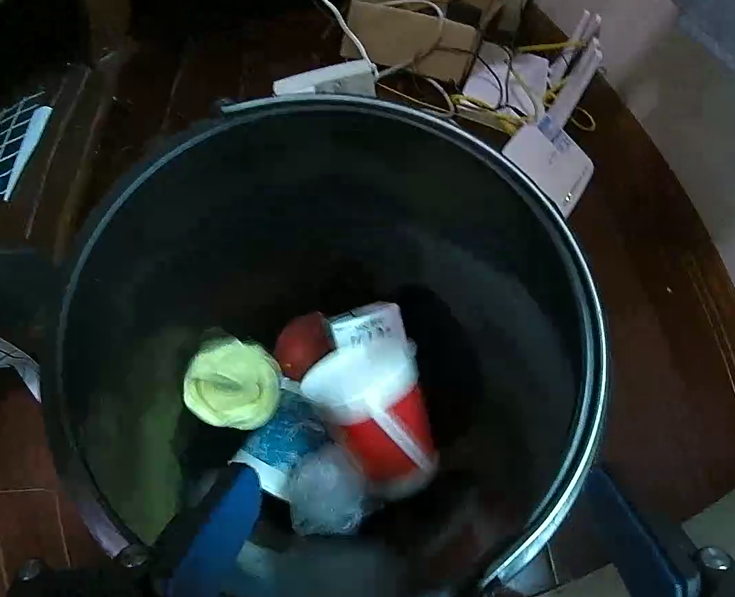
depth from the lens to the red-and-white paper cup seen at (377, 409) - 9 in.
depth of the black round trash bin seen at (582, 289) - 6 in.
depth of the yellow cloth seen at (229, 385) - 10 in.
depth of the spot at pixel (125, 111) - 22 in.
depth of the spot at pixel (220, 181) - 9 in.
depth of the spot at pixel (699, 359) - 16 in.
